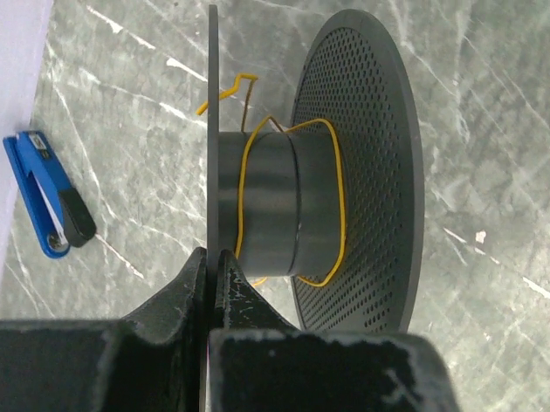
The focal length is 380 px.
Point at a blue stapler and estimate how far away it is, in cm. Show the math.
Pixel: (63, 222)
Edge pixels: (19, 133), (73, 246)
Size in pixels = sqrt((73 - 19)^2 + (246 - 133)^2) = 125 px
Real size: about 14.4 cm
Depth = focal length * real size / size in pixels = 380 * 14.4 / 125 = 43.8 cm
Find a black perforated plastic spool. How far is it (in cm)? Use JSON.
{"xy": [353, 87], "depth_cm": 17.3}
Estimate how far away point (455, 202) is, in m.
0.260
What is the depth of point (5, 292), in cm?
58.4
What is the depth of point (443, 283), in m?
0.277
